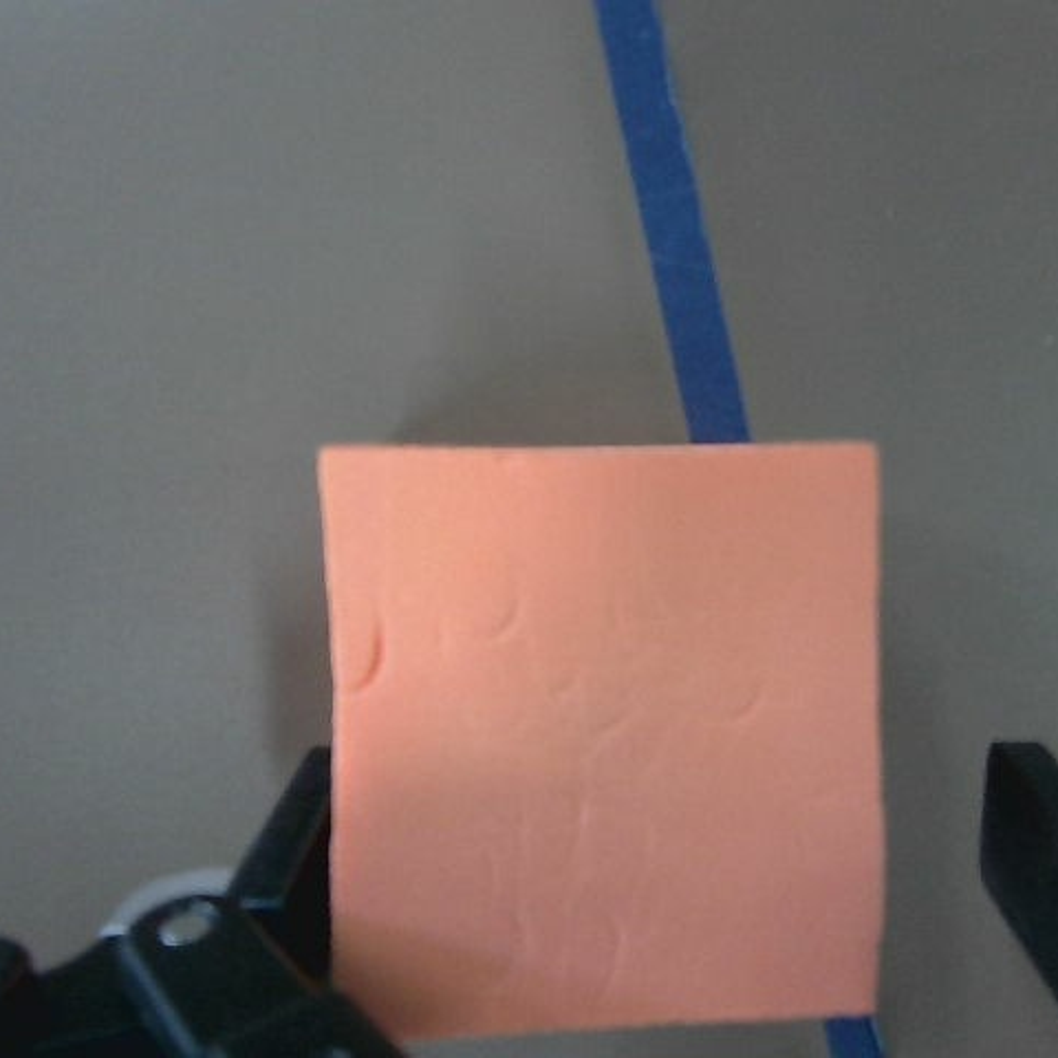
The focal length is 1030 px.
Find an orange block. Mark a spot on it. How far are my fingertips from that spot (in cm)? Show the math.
Where the fingertips would meet: at (671, 775), depth ≈ 15.9 cm
Orange block: at (607, 651), depth ≈ 10.8 cm
Forward = object depth − fingertip depth = 10.8 − 15.9 = -5.1 cm
Right of the fingertips ≈ -1.0 cm
Down from the fingertips ≈ -2.5 cm
Straight-line distance = √(forward² + right² + down²) = √((-5.1)² + (-1.0)² + (-2.5)²) = 5.8 cm
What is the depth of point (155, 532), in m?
0.160
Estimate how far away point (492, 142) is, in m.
0.160
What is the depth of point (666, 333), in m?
0.166
